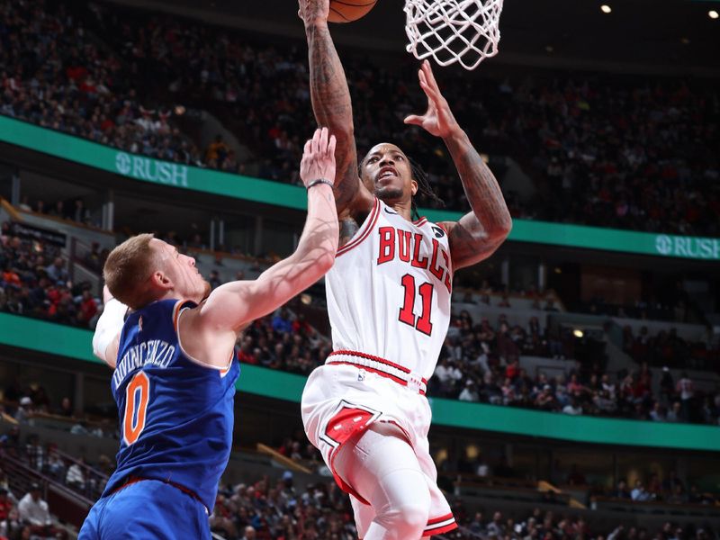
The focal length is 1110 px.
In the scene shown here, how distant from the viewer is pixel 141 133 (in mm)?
28609

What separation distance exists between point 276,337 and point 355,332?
20223mm

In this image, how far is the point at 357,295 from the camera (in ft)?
18.7

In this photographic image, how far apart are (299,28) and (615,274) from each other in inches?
508

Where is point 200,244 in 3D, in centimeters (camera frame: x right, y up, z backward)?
(-433, 70, -3008)

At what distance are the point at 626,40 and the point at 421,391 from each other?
33109 mm

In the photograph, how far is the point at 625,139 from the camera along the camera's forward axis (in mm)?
35375

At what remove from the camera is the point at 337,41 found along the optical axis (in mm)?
37156

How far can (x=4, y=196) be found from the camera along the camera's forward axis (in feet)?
91.5

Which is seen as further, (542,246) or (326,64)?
(542,246)

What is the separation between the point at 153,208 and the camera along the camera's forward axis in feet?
102

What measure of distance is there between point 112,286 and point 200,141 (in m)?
28.3

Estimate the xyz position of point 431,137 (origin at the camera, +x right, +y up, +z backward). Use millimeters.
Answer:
(2206, 4093, -34188)

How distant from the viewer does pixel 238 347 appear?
984 inches

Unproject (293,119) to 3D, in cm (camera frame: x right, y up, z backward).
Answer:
(-195, 444, -3269)

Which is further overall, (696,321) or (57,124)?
(696,321)

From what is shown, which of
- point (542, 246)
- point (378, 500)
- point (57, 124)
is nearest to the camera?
point (378, 500)

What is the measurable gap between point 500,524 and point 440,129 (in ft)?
58.9

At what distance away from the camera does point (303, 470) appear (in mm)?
23000

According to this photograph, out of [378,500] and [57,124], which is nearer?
[378,500]

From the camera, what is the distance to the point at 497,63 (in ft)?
125

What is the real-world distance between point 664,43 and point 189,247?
17947 mm

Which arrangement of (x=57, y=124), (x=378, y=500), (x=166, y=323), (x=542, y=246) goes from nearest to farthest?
1. (x=166, y=323)
2. (x=378, y=500)
3. (x=57, y=124)
4. (x=542, y=246)
